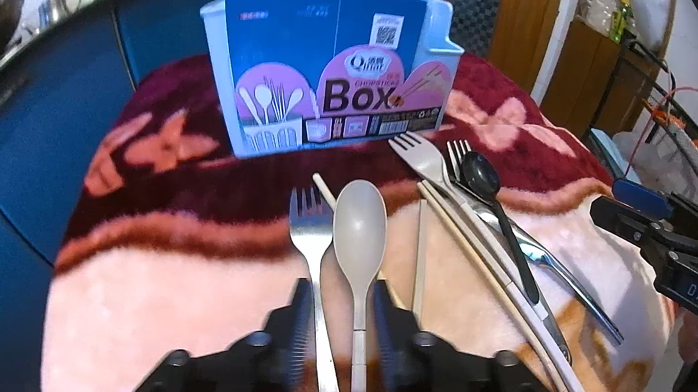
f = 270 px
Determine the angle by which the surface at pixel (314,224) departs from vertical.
84 deg
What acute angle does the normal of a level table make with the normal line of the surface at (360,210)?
15 deg
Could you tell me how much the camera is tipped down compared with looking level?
49 deg
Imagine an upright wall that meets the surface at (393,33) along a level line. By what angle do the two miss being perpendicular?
87 deg
